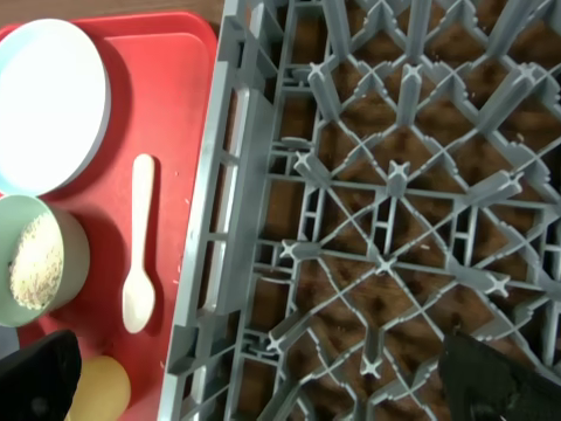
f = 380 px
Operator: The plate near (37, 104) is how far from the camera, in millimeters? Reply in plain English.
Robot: Around 387 millimetres.
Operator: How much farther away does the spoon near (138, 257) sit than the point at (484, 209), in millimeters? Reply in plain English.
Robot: 69 millimetres more distance.
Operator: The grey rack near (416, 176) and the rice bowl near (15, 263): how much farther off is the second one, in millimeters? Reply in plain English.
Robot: Depth difference is 87 millimetres.
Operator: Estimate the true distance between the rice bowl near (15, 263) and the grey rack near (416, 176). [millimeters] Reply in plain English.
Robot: It's about 382 millimetres.
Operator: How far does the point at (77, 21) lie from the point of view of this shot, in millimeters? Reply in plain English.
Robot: The depth is 371 millimetres.
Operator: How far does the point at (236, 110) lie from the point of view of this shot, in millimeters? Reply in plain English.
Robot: Looks like 261 millimetres.
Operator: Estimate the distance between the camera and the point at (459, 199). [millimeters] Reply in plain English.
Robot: I'd estimate 268 millimetres.
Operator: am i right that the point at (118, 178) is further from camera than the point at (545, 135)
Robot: yep
